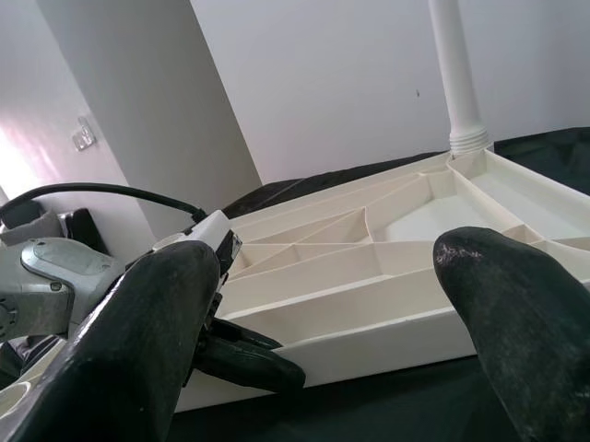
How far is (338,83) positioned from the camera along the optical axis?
80.5cm

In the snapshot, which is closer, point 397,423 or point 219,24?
point 397,423

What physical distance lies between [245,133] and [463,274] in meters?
0.910

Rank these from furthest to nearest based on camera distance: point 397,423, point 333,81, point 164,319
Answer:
point 333,81 → point 397,423 → point 164,319

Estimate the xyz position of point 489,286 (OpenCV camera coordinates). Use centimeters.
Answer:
(3.9, 1.4, 7.5)

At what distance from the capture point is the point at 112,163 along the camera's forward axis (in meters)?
0.897

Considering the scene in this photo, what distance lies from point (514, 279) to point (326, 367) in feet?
0.549

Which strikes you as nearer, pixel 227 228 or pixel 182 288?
pixel 182 288

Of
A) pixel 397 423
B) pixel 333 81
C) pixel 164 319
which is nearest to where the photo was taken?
pixel 164 319

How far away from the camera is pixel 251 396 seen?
237 millimetres

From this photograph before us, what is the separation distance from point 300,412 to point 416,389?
0.228 ft

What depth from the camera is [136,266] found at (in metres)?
0.078

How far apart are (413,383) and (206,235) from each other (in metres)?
0.142

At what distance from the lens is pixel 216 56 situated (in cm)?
92.3

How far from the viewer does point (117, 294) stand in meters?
0.068

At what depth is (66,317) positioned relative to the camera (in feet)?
0.778

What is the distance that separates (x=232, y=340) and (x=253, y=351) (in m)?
0.014

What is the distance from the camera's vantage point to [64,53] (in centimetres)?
85.9

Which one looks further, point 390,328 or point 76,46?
point 76,46

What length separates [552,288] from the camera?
2.49 inches

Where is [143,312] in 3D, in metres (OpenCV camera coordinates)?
(-0.026, 0.017, 0.064)

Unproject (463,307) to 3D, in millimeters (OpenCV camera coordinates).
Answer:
(39, 21, 86)

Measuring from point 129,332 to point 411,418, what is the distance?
0.569ft
